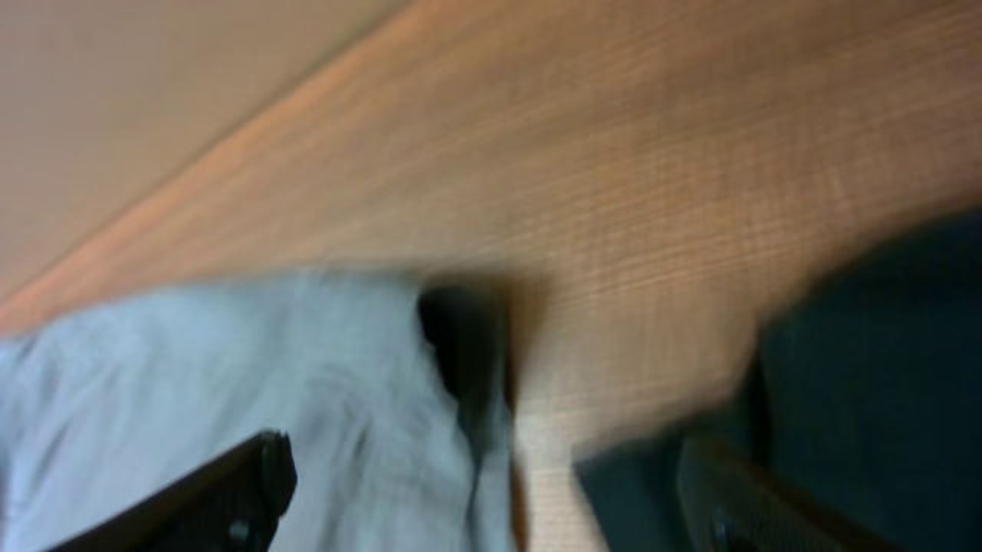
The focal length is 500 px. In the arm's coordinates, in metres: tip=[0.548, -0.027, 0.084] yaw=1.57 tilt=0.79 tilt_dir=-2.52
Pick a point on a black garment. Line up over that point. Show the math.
Black garment: at (853, 413)
Where the gripper would land: (619, 417)
Error right in the picture: about 0.065 m
Error up in the picture: about 0.006 m
Picture right, in the arm's axes = (cos(yaw), sin(yaw)) = (cos(1.57), sin(1.57)) = (0.001, 1.000)
Picture up, in the arm's axes = (-sin(yaw), cos(yaw)) = (-1.000, 0.001)
Move = error right * picture right + error up * picture up = 0.065 * (0.001, 1.000) + 0.006 * (-1.000, 0.001) = (-0.006, 0.065) m
Goal = tip + move = (0.548, -0.027) + (-0.006, 0.065) = (0.542, 0.038) m
Length of the move = sqrt((-0.006)^2 + 0.065^2) = 0.065 m
Already lined up (within 0.02 m)? 0.065 >= 0.02, so no
